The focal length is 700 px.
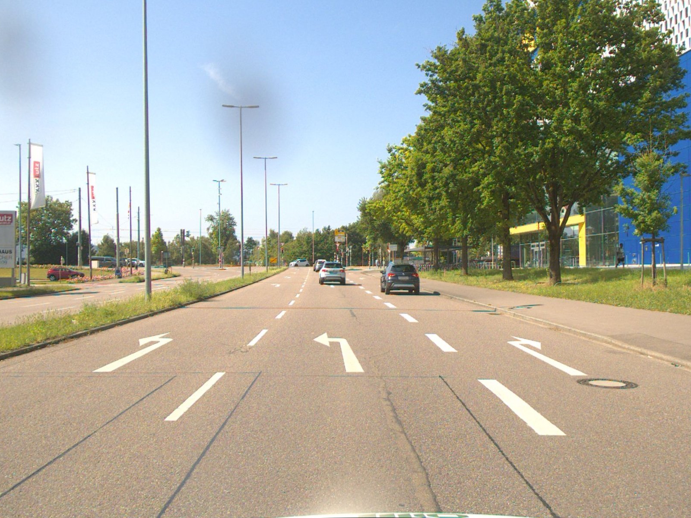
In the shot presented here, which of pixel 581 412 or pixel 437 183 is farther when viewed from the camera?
pixel 437 183

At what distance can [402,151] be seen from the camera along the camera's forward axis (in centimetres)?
6377

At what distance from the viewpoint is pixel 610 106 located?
34.9m

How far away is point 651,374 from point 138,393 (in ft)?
22.5

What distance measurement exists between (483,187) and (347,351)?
31512mm

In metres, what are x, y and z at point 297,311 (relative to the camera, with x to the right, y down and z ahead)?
(-1.42, 1.49, 20.77)

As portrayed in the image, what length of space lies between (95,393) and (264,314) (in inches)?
464

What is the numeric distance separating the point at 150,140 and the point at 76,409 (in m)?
17.2

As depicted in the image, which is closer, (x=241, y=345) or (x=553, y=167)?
(x=241, y=345)

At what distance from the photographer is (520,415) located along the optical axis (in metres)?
6.88

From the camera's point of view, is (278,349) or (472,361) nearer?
(472,361)

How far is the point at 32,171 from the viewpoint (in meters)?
57.4

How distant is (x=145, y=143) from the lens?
23.0m

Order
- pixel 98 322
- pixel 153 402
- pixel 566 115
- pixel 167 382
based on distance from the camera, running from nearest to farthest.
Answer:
pixel 153 402 → pixel 167 382 → pixel 98 322 → pixel 566 115

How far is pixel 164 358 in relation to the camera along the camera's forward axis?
10870 millimetres

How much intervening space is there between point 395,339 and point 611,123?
22333 mm

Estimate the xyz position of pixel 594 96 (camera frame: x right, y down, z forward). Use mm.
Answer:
(11125, -6892, 30644)

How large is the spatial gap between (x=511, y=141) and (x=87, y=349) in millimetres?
27207

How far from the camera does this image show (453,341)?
44.2 ft

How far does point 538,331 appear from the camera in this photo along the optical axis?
1572 centimetres

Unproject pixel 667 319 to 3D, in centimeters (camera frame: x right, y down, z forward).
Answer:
(744, 134, 1582)

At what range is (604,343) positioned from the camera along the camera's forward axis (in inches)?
527

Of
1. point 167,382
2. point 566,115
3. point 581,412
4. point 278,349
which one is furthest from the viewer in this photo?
point 566,115
